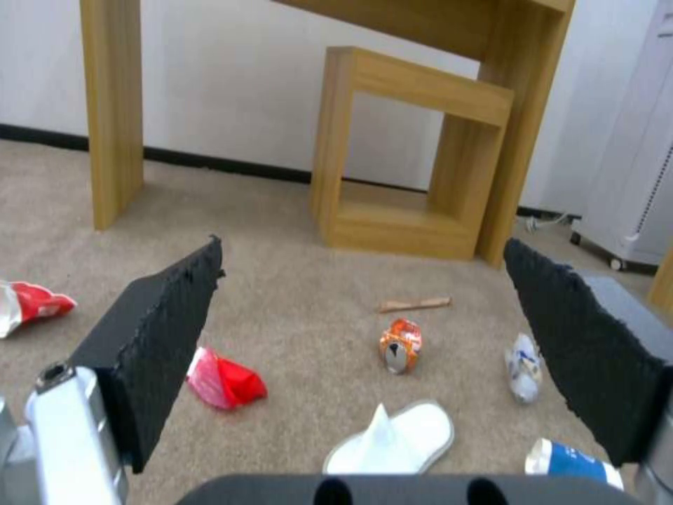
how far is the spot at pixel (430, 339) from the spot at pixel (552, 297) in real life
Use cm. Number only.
76.4
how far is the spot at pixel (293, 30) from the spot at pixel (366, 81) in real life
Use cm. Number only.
65.5
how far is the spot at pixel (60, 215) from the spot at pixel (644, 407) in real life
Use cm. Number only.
123.3
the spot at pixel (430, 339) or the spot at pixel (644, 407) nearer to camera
spot at pixel (644, 407)
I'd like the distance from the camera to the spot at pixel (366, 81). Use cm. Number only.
101.4
